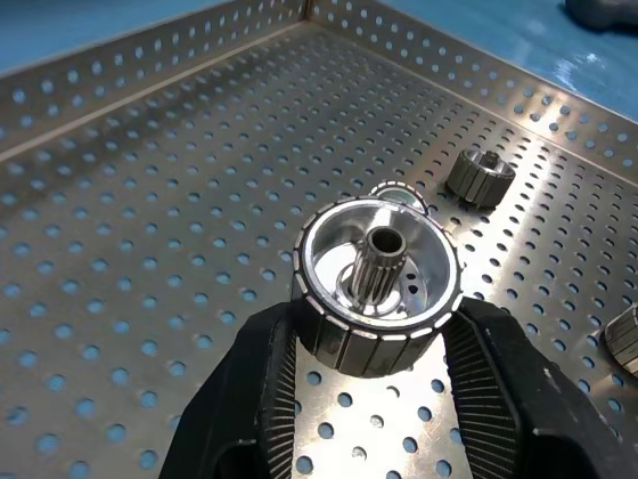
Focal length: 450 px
[INFO] camera depth of the small shiny silver metal roller at [377, 285]: 9.2 centimeters.
[INFO] depth order the surface at [248, 38] vs the surface at [97, 476] - farther: The surface at [248, 38].
[INFO] larger camera distance the surface at [420, 189] or the surface at [620, 156]: The surface at [620, 156].
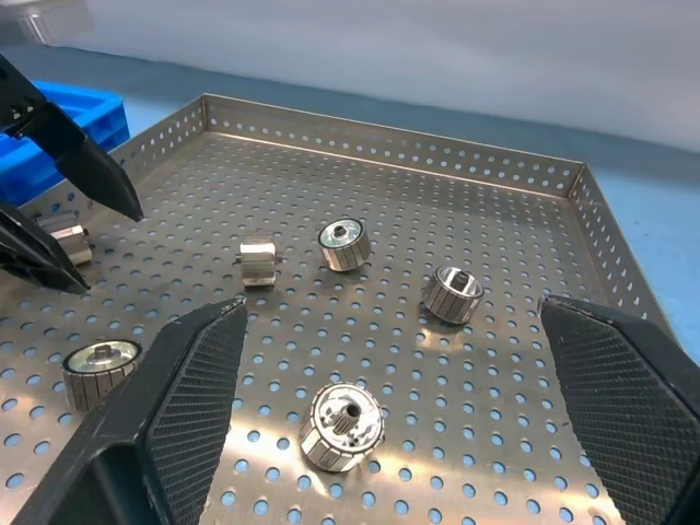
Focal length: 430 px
[INFO] camera depth of the surface at [366, 273]: 31.3 centimeters.
[INFO] depth order the surface at [366, 25] vs the surface at [529, 488] - farther: The surface at [366, 25].
[INFO] larger camera distance the surface at [473, 319] or the surface at [485, 431]: The surface at [473, 319].
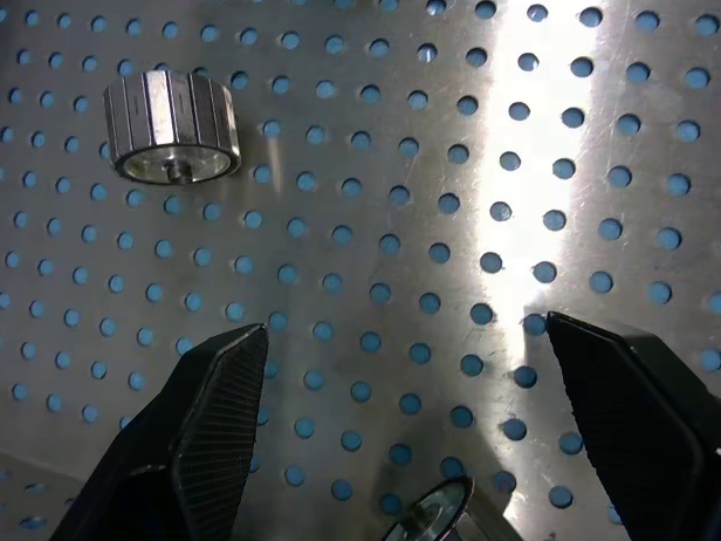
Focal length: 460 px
[INFO] camera depth of the surface at [450, 466]: 14.8 centimeters.
[INFO] depth order the surface at [632, 331] vs the surface at [21, 221] - farther: The surface at [21, 221].
[INFO] larger camera distance the surface at [521, 490] or the surface at [46, 418]: The surface at [46, 418].
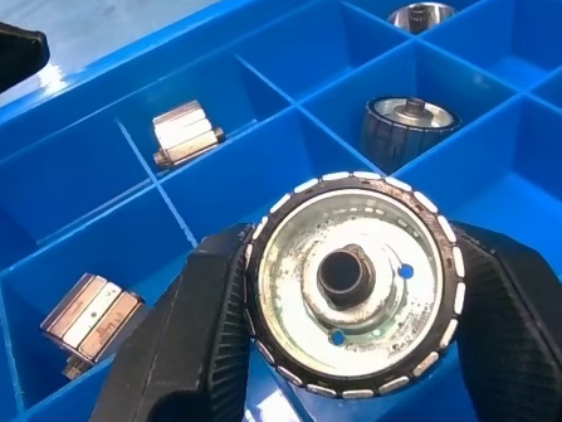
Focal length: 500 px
[INFO] camera depth of the surface at [340, 294]: 8.2 centimeters.
[INFO] depth order the metal roller at [351, 284] vs the surface at [332, 124] - farther: The surface at [332, 124].
[INFO] larger camera distance the surface at [304, 299] or the surface at [130, 106]: The surface at [130, 106].
